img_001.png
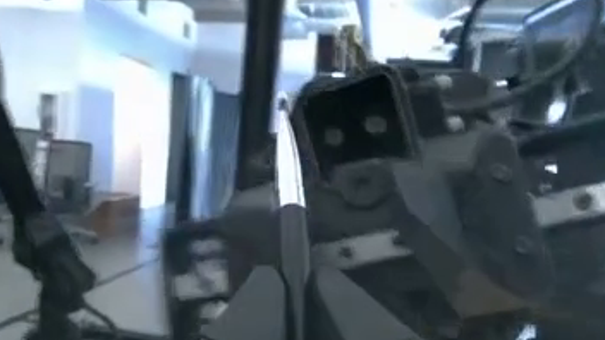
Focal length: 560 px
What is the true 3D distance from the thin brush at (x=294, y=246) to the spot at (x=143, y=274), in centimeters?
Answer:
The 3D distance between the thin brush at (x=294, y=246) and the spot at (x=143, y=274) comes to 419 centimetres.
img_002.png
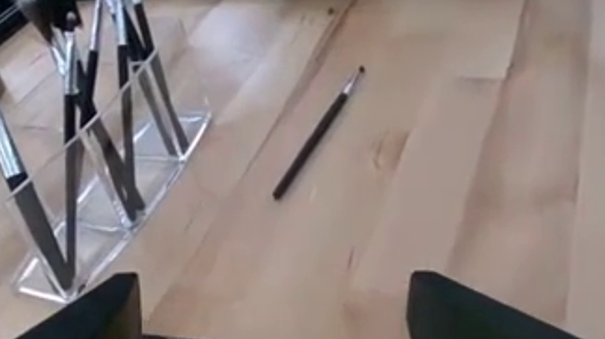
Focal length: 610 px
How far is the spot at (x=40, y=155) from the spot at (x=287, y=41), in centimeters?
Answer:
The direct distance between the spot at (x=40, y=155) and the spot at (x=287, y=41) works out to 22 centimetres.
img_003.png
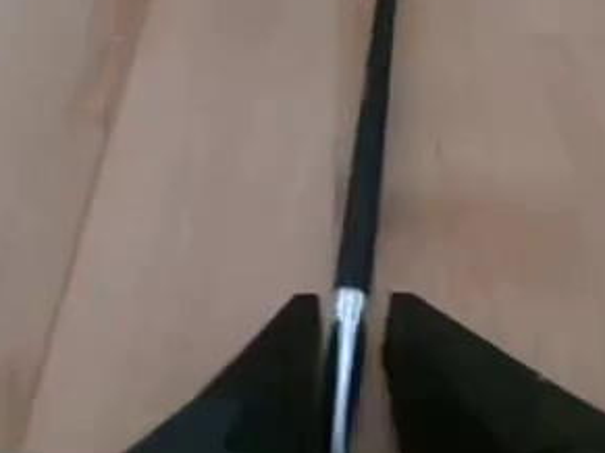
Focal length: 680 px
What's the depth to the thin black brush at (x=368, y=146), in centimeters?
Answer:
The camera sees the thin black brush at (x=368, y=146) at a depth of 12 centimetres.
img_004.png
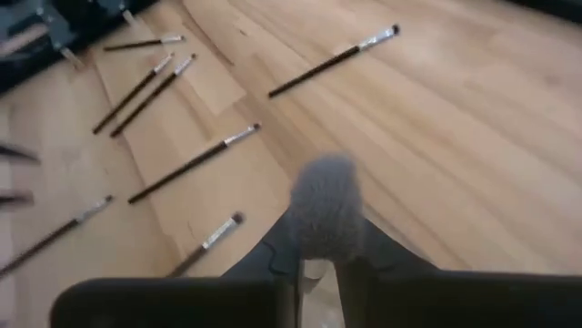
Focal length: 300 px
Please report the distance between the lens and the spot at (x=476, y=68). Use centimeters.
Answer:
In this image, the depth of the spot at (x=476, y=68) is roughly 25 centimetres.
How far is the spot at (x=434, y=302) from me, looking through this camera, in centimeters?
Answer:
The spot at (x=434, y=302) lies at roughly 4 centimetres from the camera.
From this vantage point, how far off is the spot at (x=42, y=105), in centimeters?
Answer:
Along the camera's viewing axis, the spot at (x=42, y=105) is 40 centimetres out.
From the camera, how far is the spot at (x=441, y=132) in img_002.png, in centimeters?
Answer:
In camera coordinates, the spot at (x=441, y=132) in img_002.png has a depth of 38 centimetres.
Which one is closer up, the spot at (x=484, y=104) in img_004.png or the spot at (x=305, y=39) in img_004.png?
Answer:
Of the spot at (x=484, y=104) in img_004.png and the spot at (x=305, y=39) in img_004.png, the lower depth value goes to the spot at (x=484, y=104) in img_004.png.
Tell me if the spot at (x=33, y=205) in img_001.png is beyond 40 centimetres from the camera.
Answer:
yes
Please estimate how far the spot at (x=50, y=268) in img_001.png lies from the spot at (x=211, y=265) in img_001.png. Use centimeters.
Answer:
The distance of the spot at (x=50, y=268) in img_001.png from the spot at (x=211, y=265) in img_001.png is about 50 centimetres.
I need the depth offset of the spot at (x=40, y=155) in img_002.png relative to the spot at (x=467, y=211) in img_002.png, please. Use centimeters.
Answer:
The range offset of the spot at (x=40, y=155) in img_002.png beyond the spot at (x=467, y=211) in img_002.png is 12 centimetres.
